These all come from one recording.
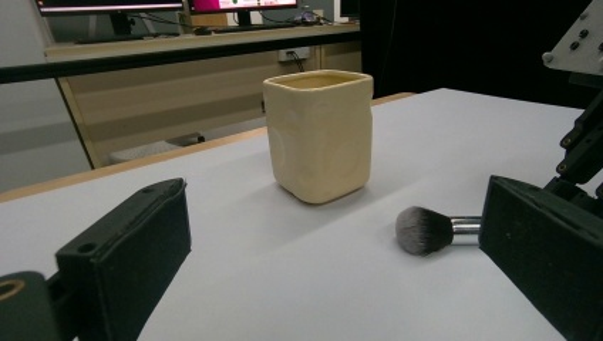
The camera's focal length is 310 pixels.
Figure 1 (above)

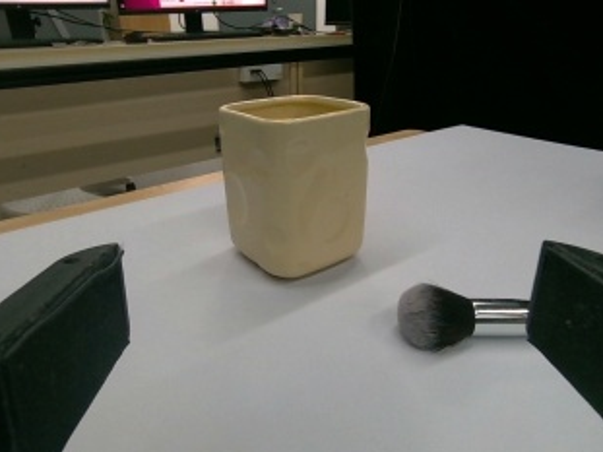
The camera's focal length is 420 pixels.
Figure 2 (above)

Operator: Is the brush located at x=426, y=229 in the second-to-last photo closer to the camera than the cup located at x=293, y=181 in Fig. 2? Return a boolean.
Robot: true
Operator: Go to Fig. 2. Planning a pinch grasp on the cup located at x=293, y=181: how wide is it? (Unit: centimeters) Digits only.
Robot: 9.6
